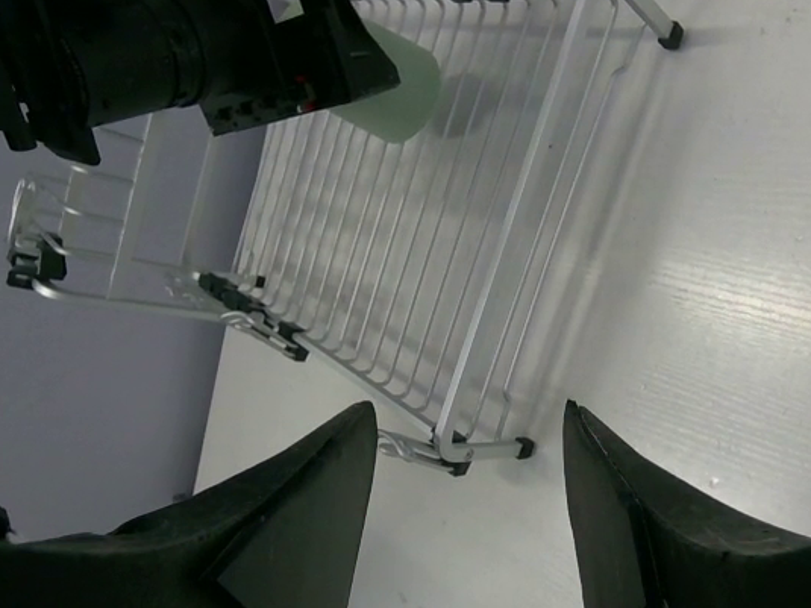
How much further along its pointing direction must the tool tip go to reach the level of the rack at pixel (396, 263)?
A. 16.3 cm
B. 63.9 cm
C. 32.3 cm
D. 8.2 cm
C
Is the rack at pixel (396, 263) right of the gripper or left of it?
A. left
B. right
A
